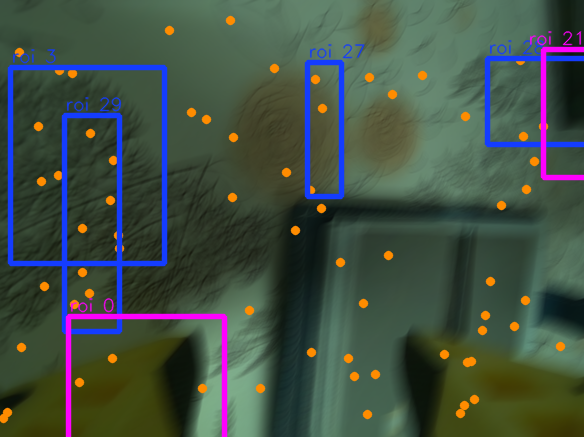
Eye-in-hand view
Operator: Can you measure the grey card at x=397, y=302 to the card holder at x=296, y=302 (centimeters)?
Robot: 4.0
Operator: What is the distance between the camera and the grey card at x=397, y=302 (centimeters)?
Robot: 12.9
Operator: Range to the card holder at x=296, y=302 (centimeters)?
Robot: 11.3
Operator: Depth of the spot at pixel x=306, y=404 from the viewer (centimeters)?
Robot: 11.9
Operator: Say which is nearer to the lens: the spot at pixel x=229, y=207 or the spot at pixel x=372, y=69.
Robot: spot at pixel x=229, y=207
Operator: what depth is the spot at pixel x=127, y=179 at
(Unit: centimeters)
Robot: 9.1
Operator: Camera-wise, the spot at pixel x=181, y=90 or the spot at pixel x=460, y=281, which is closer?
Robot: spot at pixel x=181, y=90
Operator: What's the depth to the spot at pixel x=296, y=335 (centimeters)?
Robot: 11.4
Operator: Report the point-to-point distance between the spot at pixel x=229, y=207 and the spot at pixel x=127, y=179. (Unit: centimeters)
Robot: 2.8
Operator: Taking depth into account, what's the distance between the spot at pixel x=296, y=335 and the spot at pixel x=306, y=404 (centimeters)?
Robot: 2.5
